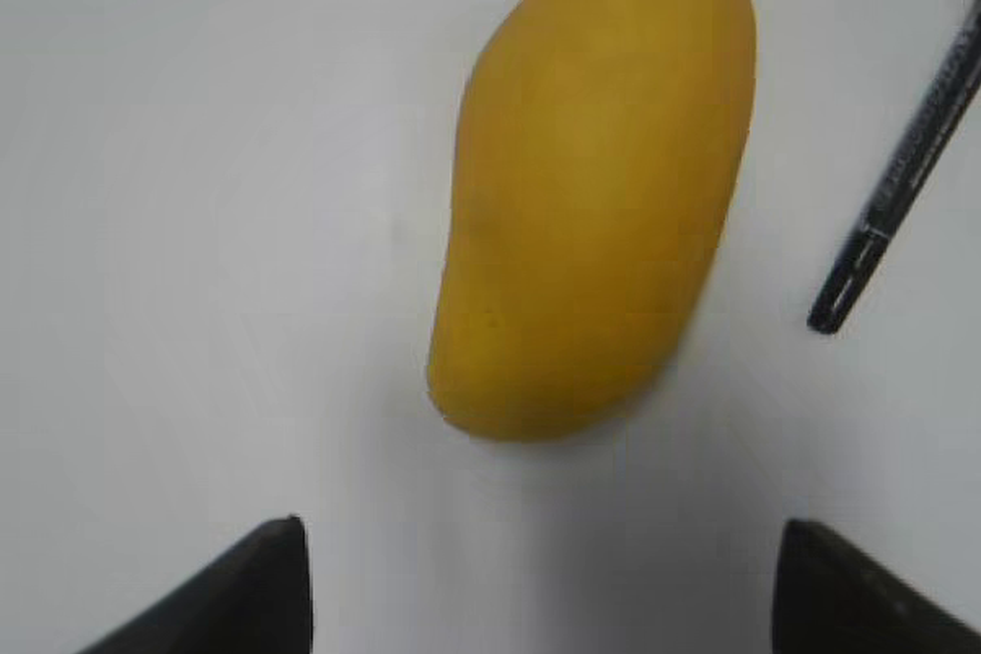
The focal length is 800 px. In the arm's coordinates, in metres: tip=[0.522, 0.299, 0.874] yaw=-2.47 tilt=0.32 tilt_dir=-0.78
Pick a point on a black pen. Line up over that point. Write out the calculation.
Black pen: pixel (911, 157)
Spot straight below the gripper: (545, 460)
Offset right in the picture ≈ 0.092 m
Offset up in the picture ≈ 0.080 m
Picture right, in the arm's axes = (cos(yaw), sin(yaw)) = (cos(-2.47), sin(-2.47)) = (-0.783, -0.622)
Picture up, in the arm's axes = (-sin(yaw), cos(yaw)) = (0.622, -0.783)
Move = offset right × picture right + offset up × picture up = 0.092 × (-0.783, -0.622) + 0.080 × (0.622, -0.783) = (-0.022, -0.120) m
Target = tip + move = (0.522, 0.299) + (-0.022, -0.120) = (0.500, 0.179) m
Length of the move = √((-0.022)² + (-0.120)²) = 0.122 m
Already lined up (within 0.02 m)? 0.122 ≥ 0.02, so no
